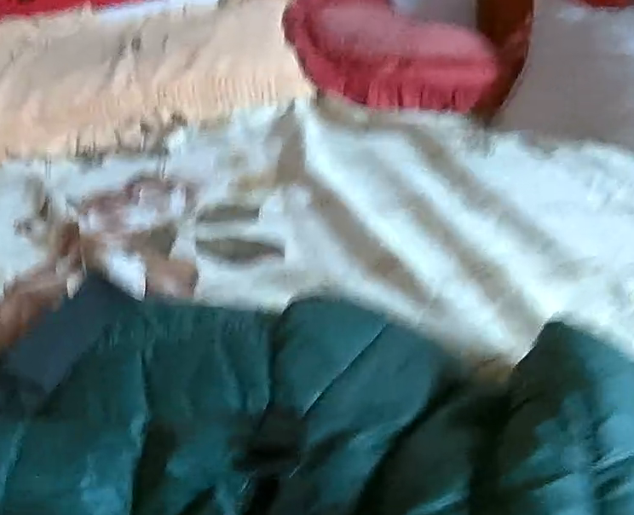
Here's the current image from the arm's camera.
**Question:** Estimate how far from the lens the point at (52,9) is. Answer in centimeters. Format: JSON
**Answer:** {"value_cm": 95.1}

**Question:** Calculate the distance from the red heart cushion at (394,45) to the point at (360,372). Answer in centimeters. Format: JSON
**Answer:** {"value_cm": 71.6}

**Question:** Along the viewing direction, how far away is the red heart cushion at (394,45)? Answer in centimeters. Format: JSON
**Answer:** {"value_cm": 79.4}

